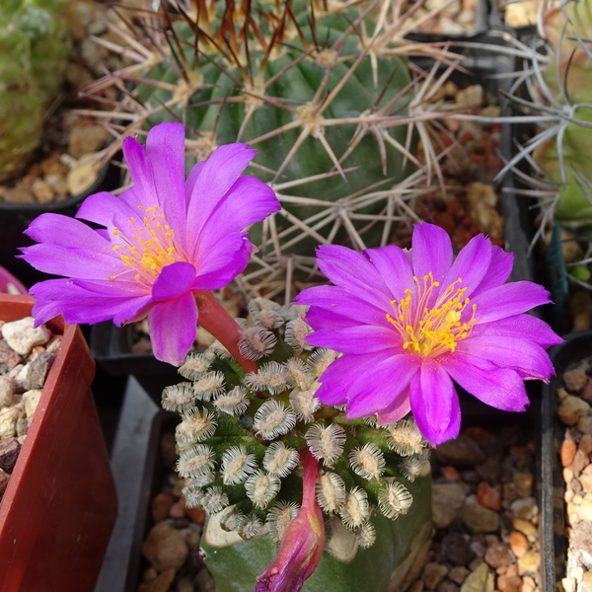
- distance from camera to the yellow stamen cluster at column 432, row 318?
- I'd say 136 mm.
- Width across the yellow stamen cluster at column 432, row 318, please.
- The yellow stamen cluster at column 432, row 318: about 11 mm.
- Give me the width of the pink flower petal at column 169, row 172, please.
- Approximately 4 mm.
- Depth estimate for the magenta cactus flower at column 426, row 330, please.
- Depth: 135 mm.
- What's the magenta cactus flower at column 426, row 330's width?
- I'd say 34 mm.
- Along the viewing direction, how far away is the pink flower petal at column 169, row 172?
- The pink flower petal at column 169, row 172 sits about 138 mm away.
